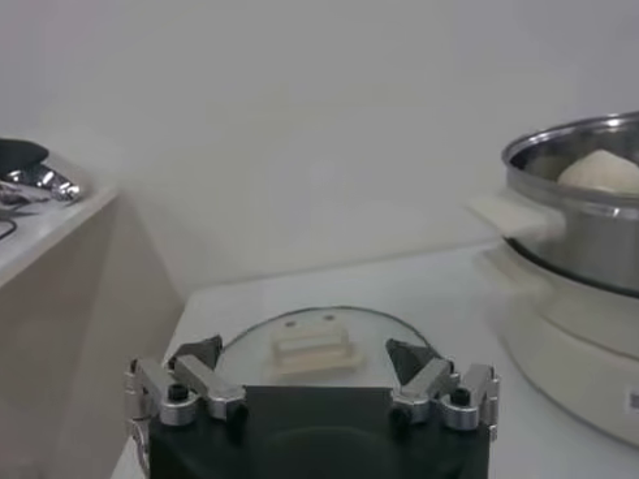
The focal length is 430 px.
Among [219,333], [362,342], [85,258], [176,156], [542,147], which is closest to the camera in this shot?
[542,147]

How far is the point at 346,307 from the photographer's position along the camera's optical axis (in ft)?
1.992

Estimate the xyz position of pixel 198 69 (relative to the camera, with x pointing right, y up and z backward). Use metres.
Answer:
(-0.177, 0.246, -0.611)

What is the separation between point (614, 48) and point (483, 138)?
20.2 centimetres

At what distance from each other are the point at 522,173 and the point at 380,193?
338mm

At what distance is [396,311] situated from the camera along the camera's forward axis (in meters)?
0.590

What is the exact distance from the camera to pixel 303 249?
0.723 metres

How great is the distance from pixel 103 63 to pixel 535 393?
68.7 cm

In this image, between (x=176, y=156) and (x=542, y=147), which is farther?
(x=176, y=156)

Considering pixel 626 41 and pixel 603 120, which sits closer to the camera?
pixel 603 120

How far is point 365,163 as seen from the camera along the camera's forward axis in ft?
2.207

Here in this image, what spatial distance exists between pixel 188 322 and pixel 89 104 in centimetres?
36.1

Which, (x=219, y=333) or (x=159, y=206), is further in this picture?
(x=159, y=206)

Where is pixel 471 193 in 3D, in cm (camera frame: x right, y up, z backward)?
(24.1, 7.3, -69.8)

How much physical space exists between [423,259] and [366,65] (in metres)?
0.310

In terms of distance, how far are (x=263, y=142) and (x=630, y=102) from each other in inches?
21.28

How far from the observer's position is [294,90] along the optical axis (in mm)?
628

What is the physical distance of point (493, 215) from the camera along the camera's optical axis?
1.189 feet

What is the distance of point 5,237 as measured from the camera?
0.477m

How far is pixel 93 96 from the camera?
619mm

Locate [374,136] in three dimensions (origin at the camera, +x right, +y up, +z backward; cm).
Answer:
(8.2, 15.7, -65.7)

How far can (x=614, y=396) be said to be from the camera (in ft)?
1.156

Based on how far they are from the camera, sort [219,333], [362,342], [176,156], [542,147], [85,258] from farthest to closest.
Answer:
[85,258], [176,156], [219,333], [362,342], [542,147]
